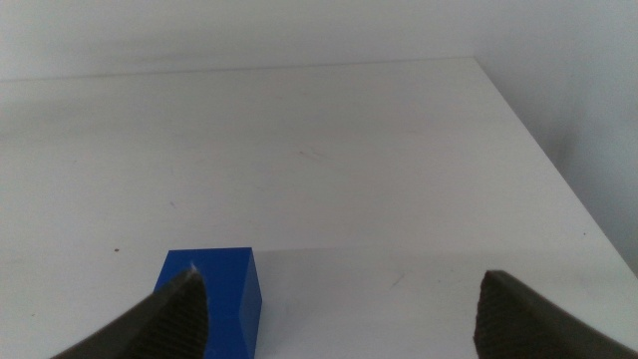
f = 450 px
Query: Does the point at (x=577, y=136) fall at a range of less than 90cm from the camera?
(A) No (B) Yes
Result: B
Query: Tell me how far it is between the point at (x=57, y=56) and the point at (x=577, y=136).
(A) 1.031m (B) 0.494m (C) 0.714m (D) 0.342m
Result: C
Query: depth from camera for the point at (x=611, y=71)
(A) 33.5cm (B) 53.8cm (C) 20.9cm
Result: B
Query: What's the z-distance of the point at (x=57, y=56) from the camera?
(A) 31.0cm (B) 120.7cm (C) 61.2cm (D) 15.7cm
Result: C
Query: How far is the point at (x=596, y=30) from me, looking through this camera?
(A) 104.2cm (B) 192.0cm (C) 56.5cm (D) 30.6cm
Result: C
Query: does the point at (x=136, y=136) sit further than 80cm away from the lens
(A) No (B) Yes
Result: A
